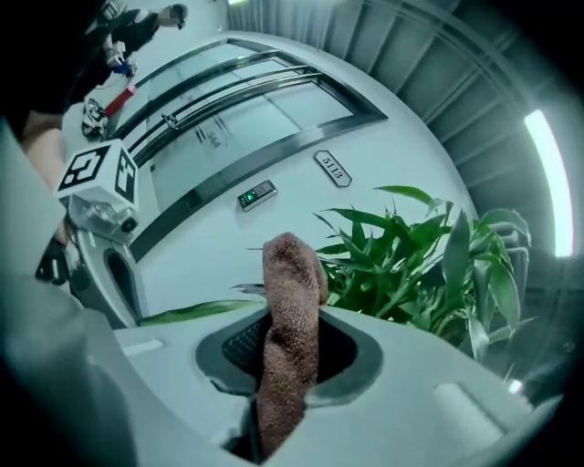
<question>please estimate depth for the plant located at [411, 265]
Tell me briefly.</question>
<answer>Looks like 21.6 centimetres.</answer>
<question>Taking the spot at [237, 277] as the closer one, how much farther is the spot at [210, 126]? Answer in a sentence.</question>
<answer>The gap is 20.8 centimetres.</answer>
<question>What's the 3D distance the spot at [237, 277] to the spot at [191, 158]? Tell me briefly.</question>
<answer>About 85.8 centimetres.</answer>
<question>Which has the larger distance to the camera, the spot at [415, 279] or the spot at [370, 185]? Tell me briefly.</question>
<answer>The spot at [370, 185].</answer>
<question>Estimate how far from the lens the spot at [297, 219] is. Tell me briefly.</question>
<answer>64.9 centimetres, roughly.</answer>
